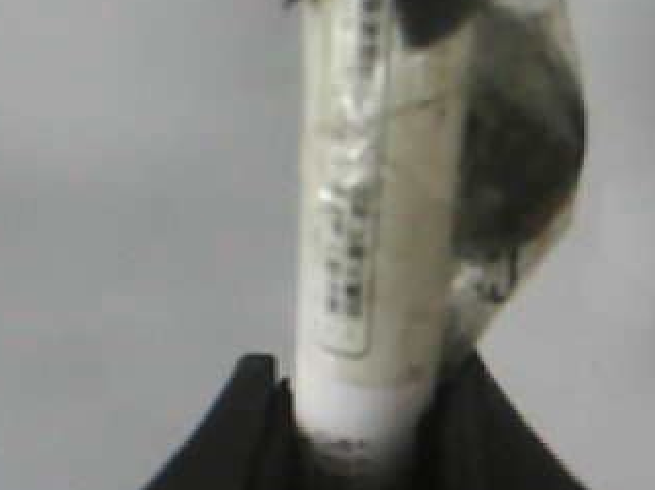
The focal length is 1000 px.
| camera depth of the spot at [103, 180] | 16.0 centimetres. |
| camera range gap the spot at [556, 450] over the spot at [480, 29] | 10.4 centimetres. |
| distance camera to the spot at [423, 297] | 8.7 centimetres. |
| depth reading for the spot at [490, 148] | 8.7 centimetres. |
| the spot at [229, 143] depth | 15.4 centimetres. |
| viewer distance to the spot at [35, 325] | 18.1 centimetres. |
